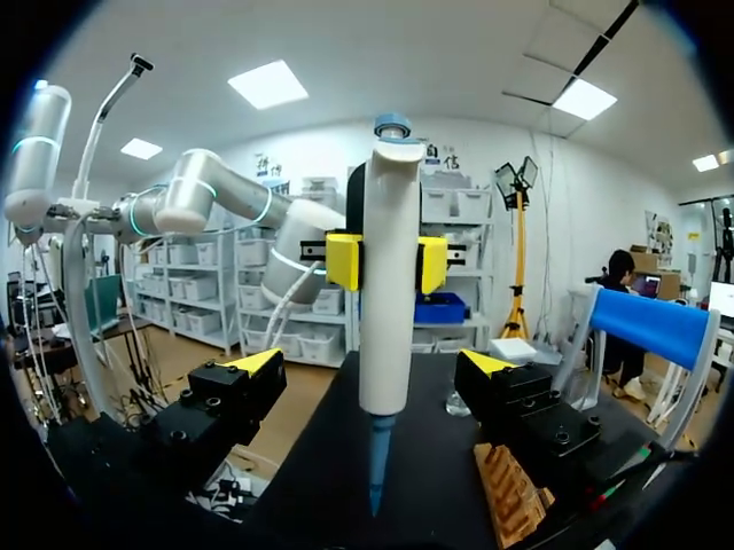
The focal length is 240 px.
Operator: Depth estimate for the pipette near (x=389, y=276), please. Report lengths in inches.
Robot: 3.9
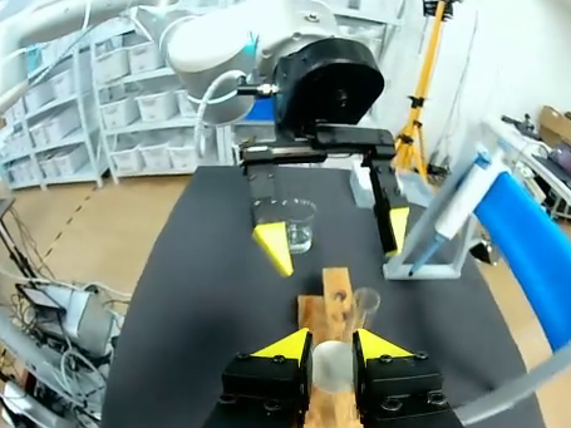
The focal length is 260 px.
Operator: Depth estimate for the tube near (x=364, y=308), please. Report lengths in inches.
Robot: 7.0
